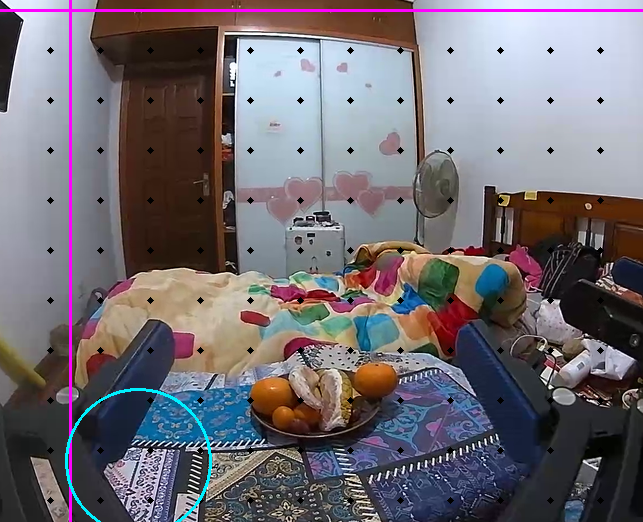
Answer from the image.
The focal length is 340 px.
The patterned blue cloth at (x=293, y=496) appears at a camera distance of 31.3 centimeters.
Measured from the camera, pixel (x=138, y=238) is 267.4 centimeters away.
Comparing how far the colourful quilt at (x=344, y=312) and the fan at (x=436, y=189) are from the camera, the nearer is the colourful quilt.
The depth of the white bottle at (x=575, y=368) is 69.5 centimeters.
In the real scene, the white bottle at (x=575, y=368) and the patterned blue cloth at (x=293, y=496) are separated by 79.8 centimeters, point to point.
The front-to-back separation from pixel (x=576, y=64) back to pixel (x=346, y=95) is 124.5 centimeters.
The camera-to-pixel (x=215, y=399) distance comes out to 50.8 centimeters.
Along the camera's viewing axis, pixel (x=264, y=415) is 44.6 centimeters out.
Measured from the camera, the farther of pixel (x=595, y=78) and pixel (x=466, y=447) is pixel (x=595, y=78).
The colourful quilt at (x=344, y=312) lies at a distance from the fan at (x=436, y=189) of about 135.4 centimeters.
